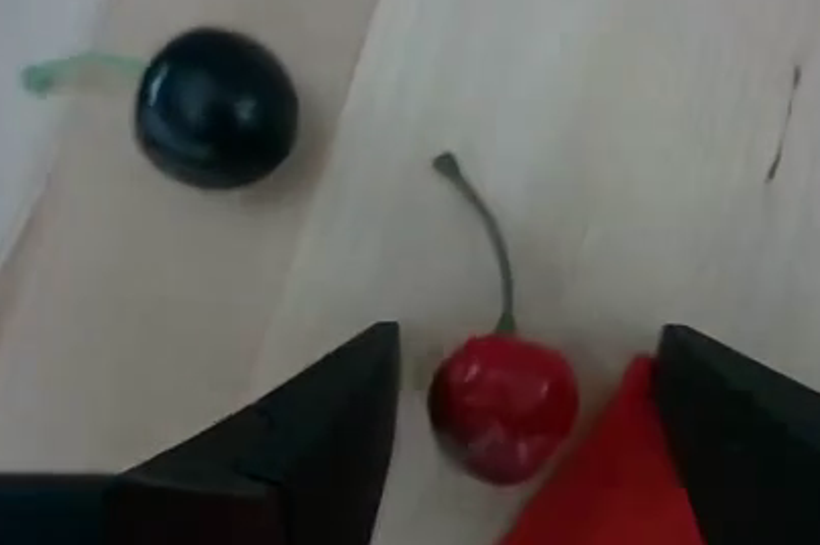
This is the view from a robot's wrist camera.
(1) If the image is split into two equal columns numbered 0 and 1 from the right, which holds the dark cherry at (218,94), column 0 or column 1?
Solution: column 1
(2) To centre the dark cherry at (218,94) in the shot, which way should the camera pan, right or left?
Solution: left
